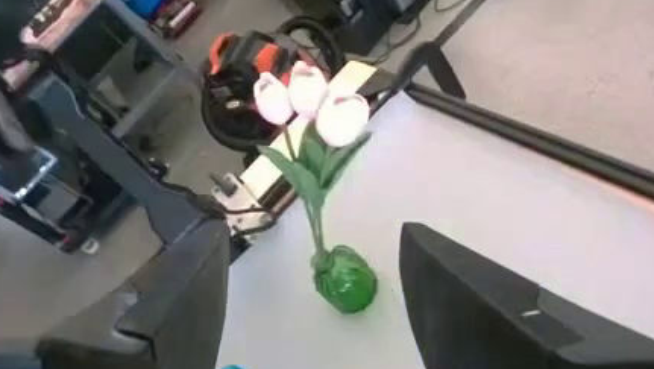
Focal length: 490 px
Q: Ranking the spot at pixel x=351, y=52 and the spot at pixel x=354, y=166 by distance from the camera, which comes out farther? Reply in plain English.
A: Out of the spot at pixel x=351, y=52 and the spot at pixel x=354, y=166, the one further from the camera is the spot at pixel x=351, y=52.
Q: Estimate depth: the spot at pixel x=100, y=100. Reply in plain English.
A: The camera depth at the spot at pixel x=100, y=100 is 2888 mm.
Q: Let me know the depth of the spot at pixel x=539, y=243. Reply in plain English.
A: The camera depth at the spot at pixel x=539, y=243 is 532 mm.
